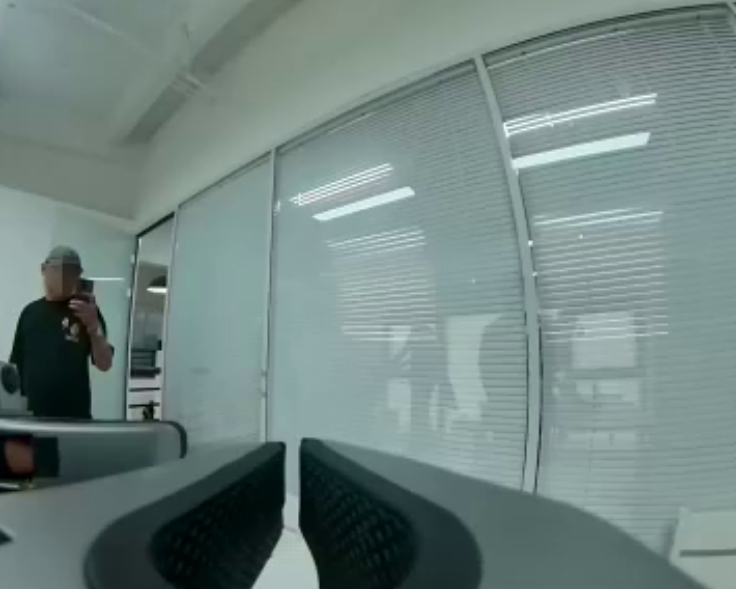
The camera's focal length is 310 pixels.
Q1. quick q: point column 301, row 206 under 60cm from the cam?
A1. No.

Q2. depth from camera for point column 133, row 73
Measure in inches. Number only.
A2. 70.4

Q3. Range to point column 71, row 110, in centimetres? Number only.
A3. 184.9

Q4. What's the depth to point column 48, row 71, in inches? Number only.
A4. 54.3

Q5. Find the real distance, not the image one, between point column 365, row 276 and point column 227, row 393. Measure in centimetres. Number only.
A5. 97.7

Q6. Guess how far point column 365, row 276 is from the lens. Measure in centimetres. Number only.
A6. 118.5

